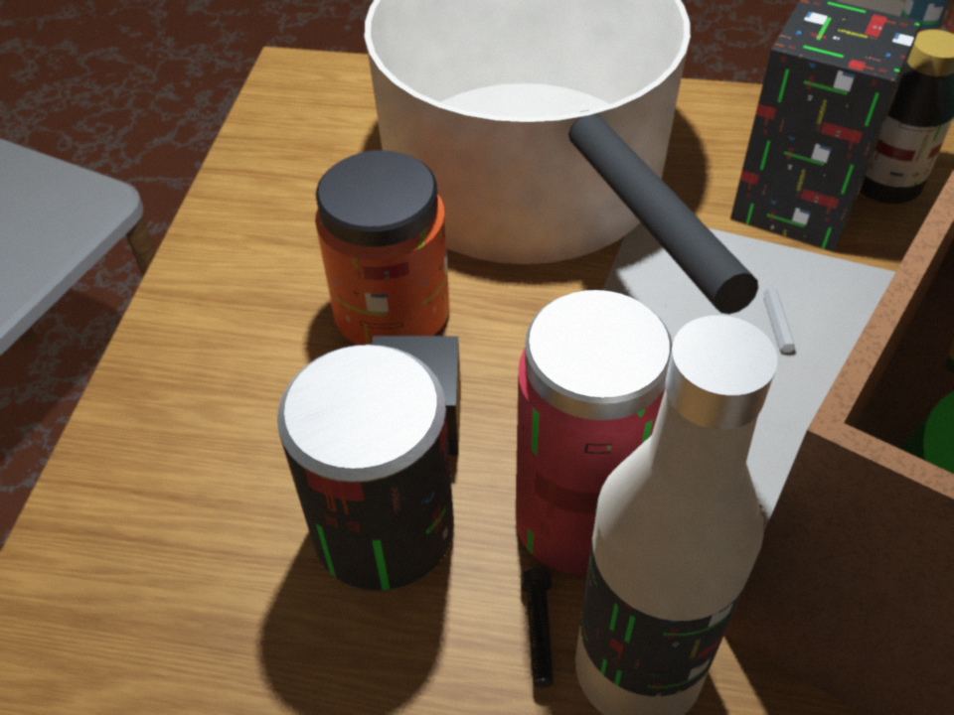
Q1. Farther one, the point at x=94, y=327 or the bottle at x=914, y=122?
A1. The point at x=94, y=327 is the farther one.

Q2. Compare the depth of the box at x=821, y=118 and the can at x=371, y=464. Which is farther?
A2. The box, by depth.

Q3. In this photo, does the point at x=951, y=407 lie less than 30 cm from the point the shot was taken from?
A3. no

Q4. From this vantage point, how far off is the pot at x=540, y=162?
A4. Close to 56.6 cm.

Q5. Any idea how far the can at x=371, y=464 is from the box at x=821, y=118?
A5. approx 34.8 cm

